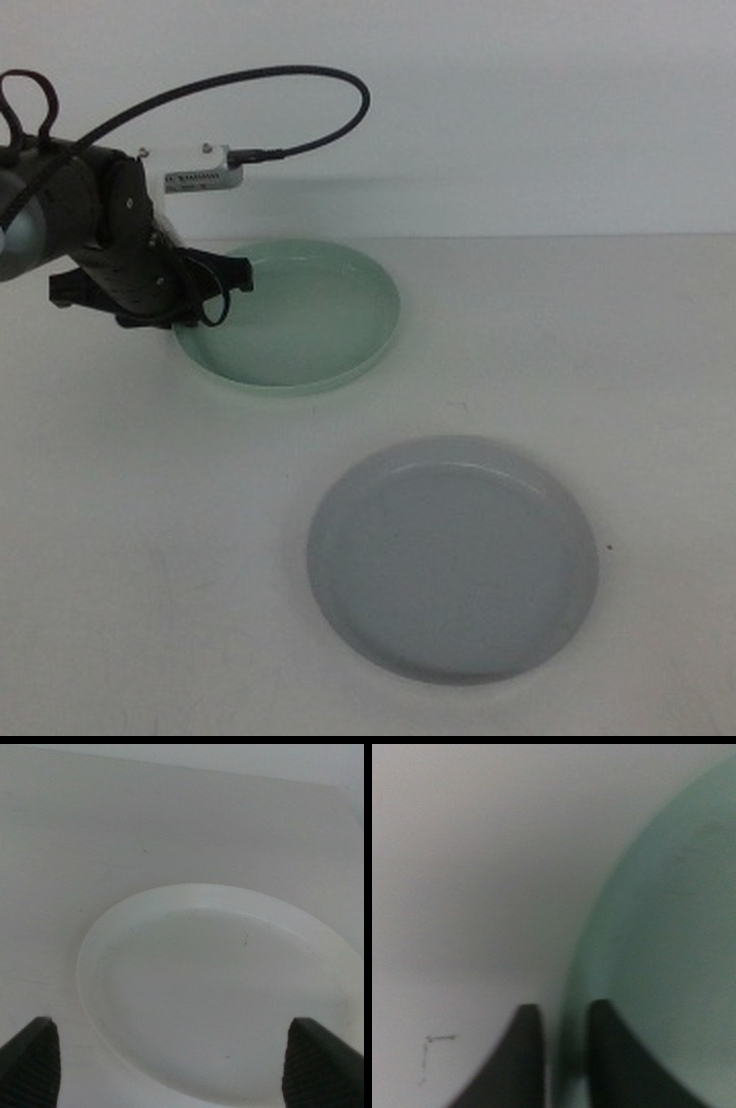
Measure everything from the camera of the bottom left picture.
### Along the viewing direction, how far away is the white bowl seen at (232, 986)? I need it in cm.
30.6

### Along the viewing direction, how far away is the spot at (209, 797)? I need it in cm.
54.5

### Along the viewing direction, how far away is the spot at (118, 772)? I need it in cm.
56.4

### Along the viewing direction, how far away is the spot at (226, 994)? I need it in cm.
29.9

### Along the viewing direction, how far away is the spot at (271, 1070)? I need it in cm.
25.9

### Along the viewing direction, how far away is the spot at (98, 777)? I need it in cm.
54.5

